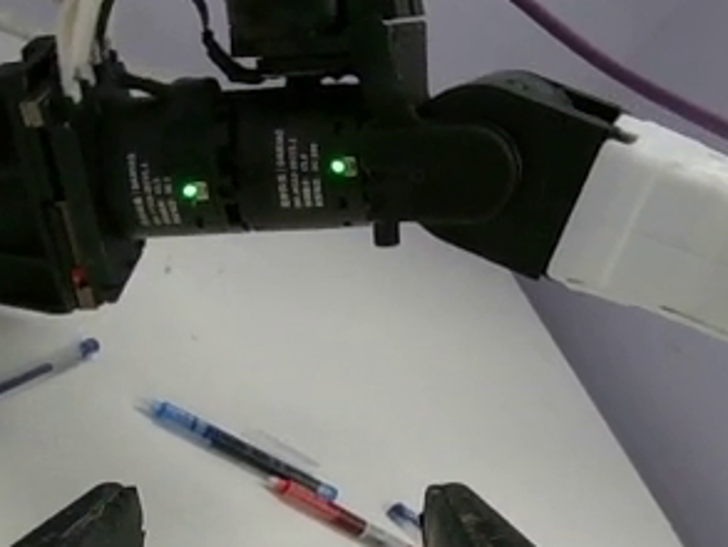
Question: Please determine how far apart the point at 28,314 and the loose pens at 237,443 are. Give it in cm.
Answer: Approx. 12.2 centimeters.

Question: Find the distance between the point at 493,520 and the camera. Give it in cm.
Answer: Approx. 12.2 centimeters.

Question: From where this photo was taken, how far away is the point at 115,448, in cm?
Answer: Approx. 44.3 centimeters.

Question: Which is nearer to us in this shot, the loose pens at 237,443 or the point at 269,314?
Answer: The loose pens at 237,443.

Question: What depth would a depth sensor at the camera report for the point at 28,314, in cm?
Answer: Approx. 46.4 centimeters.

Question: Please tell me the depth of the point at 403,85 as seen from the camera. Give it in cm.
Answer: Approx. 35.2 centimeters.

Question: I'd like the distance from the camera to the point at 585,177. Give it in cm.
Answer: Approx. 33.4 centimeters.

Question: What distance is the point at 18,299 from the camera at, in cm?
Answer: Approx. 41.3 centimeters.

